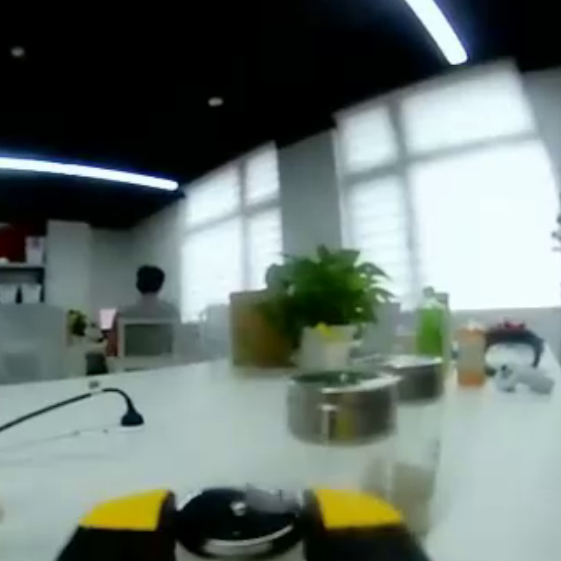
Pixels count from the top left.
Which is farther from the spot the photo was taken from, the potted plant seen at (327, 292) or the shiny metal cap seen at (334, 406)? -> potted plant
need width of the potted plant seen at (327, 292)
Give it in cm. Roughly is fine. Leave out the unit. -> 33
